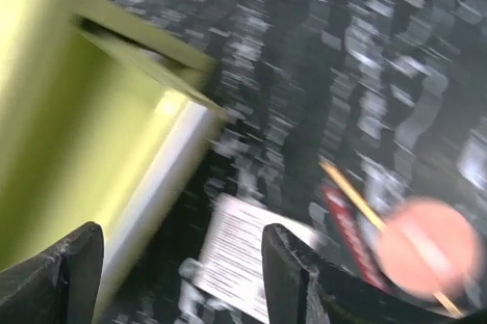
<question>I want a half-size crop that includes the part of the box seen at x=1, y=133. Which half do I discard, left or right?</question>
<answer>right</answer>
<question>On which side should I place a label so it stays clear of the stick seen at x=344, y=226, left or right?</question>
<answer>left</answer>
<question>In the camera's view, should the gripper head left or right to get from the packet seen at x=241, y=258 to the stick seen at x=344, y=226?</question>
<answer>right</answer>
